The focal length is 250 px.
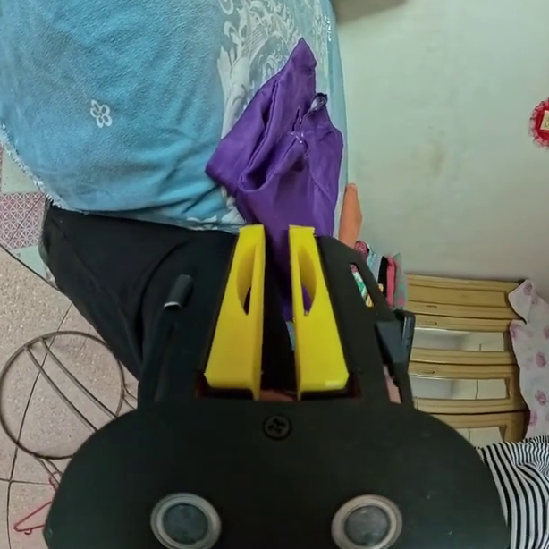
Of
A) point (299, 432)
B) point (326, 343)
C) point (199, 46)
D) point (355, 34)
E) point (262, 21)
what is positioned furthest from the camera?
point (355, 34)

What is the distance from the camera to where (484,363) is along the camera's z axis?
1496 mm

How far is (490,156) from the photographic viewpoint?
0.94 m

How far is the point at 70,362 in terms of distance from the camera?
0.60 metres

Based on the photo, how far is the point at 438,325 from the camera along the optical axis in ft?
5.77

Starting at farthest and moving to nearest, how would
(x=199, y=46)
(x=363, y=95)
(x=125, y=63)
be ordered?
1. (x=363, y=95)
2. (x=199, y=46)
3. (x=125, y=63)

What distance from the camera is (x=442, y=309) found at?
1802 millimetres

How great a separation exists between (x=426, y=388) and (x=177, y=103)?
2183mm

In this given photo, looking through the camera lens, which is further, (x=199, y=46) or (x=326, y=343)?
(x=199, y=46)

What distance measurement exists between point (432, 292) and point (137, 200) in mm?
2245

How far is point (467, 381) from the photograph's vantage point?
60.77 inches

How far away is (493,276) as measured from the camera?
1745 millimetres

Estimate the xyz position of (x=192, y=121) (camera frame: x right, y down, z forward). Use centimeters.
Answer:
(-6.7, -12.1, 17.1)

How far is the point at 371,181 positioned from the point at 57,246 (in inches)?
59.45

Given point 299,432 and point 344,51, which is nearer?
point 299,432

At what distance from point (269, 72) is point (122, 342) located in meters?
0.40

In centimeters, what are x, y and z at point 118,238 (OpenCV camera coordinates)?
(-18.8, -3.8, 26.7)

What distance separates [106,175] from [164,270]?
11.2cm

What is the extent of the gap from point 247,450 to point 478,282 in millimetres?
2497

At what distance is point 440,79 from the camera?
731mm

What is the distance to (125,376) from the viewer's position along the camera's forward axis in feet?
2.63

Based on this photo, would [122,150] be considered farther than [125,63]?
Yes

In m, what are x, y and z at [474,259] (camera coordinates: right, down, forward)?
(1.621, -0.062, 1.658)
